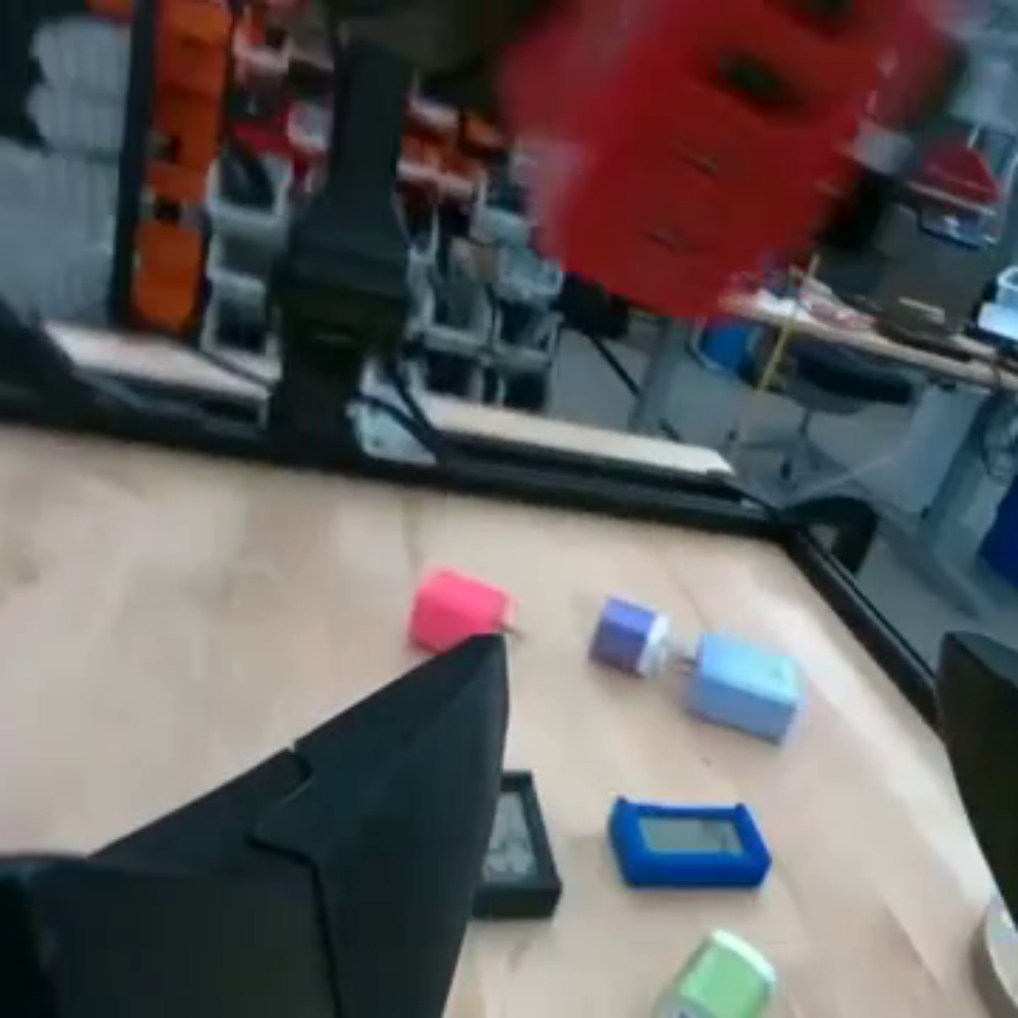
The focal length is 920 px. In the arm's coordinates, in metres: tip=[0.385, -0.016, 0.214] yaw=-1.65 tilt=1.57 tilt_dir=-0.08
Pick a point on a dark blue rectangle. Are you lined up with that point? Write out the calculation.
Dark blue rectangle: pixel (688, 844)
Where the gripper would land if lowered straight down: below the picture
Error right in the picture ≈ 0.066 m
Error up in the picture ≈ 0.209 m
Picture right, in the arm's axes = (cos(yaw), sin(yaw)) = (cos(-1.65), sin(-1.65)) = (-0.079, -0.997)
Picture up, in the arm's axes = (-sin(yaw), cos(yaw)) = (0.997, -0.079)
Move = error right × picture right + error up × picture up = 0.066 × (-0.079, -0.997) + 0.209 × (0.997, -0.079) = (0.203, -0.082) m
New position = tip + move = (0.385, -0.016) + (0.203, -0.082) = (0.588, -0.098) m
Length of the move = √(0.203² + (-0.082)²) = 0.219 m
Lined up (within 0.02 m)? 0.219 ≥ 0.02, so no
